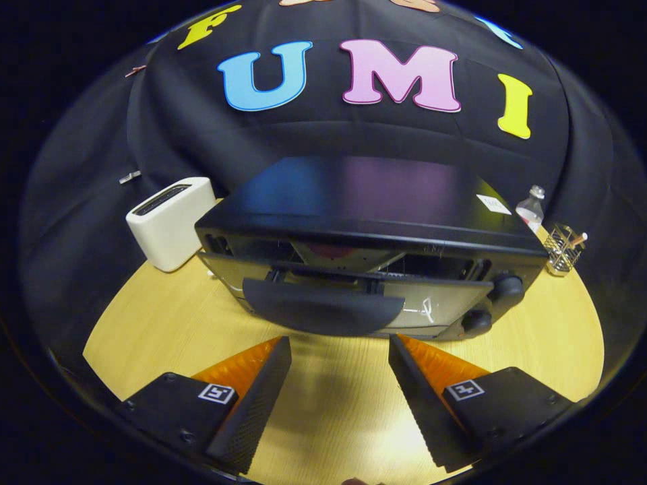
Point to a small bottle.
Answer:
(532, 210)

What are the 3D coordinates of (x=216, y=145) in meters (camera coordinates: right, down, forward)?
(-0.401, -0.411, 0.673)

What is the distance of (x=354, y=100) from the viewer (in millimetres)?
552

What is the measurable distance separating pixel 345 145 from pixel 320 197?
21.82 inches

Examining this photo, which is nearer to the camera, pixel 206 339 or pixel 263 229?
pixel 263 229

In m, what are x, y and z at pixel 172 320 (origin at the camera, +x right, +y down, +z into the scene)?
(-0.267, 0.152, 0.295)

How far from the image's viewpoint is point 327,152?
0.679 m

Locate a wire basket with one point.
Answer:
(563,249)

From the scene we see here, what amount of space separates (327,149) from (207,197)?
16.71 inches

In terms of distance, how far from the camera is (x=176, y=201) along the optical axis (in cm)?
36.8

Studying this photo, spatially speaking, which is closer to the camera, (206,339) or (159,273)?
(206,339)

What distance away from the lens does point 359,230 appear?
0.158 metres

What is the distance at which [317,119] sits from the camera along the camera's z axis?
60.9 centimetres

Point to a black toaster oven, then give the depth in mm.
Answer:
[371,202], 191 mm

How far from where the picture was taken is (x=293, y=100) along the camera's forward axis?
56.9 cm

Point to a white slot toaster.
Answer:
(170, 223)

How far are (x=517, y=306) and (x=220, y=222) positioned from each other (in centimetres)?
45.3

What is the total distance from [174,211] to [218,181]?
1.534ft

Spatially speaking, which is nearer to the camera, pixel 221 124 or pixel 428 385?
pixel 428 385

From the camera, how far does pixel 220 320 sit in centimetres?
29.6

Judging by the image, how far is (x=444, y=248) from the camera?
14.1cm
